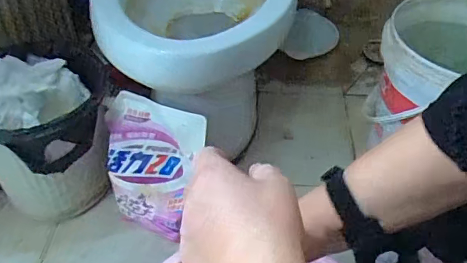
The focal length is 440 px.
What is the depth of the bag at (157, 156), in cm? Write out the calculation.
Edges: (157, 102), (157, 233)
Physical size ≈ 23.0 cm
Apparent size = 233 − 102 = 131 px
Distance = focal length × physical size / apparent size = 440 × 23.0 / 131 = 77.3 cm
